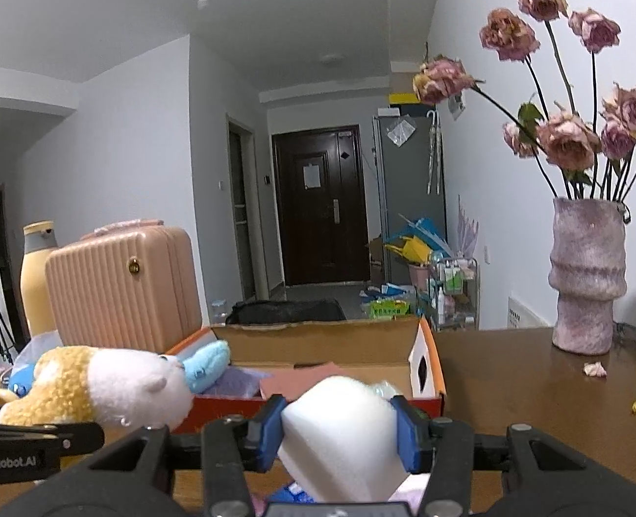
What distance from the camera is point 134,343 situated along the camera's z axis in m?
0.58

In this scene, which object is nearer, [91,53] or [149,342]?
[149,342]

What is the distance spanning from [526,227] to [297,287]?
3965 millimetres

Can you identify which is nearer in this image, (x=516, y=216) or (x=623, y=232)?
(x=623, y=232)

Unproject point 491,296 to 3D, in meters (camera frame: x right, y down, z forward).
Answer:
(0.887, 0.175, 1.723)

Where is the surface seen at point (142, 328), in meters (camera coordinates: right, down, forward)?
(-0.306, 0.111, 0.573)

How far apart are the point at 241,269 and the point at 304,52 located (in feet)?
8.14

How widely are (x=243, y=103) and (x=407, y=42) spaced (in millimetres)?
1990

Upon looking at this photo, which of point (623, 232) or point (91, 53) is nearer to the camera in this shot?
point (623, 232)

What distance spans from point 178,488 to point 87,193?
11.424ft

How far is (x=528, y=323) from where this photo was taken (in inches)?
46.14

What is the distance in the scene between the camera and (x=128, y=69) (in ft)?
9.02

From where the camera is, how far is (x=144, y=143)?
2800mm

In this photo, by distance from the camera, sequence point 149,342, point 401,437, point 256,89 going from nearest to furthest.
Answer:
point 401,437 → point 149,342 → point 256,89

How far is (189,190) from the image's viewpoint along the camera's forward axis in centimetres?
280.1

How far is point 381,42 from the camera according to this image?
10.820 ft

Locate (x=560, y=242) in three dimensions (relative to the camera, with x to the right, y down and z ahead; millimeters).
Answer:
(368, -39, 471)

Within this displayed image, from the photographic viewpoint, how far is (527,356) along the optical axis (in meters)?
0.47

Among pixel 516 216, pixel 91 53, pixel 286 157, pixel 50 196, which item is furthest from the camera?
pixel 286 157

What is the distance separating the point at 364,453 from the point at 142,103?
3417mm

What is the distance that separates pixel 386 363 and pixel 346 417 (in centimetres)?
42.0

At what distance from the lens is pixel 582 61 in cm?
63.7

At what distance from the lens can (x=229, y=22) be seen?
2.62 meters
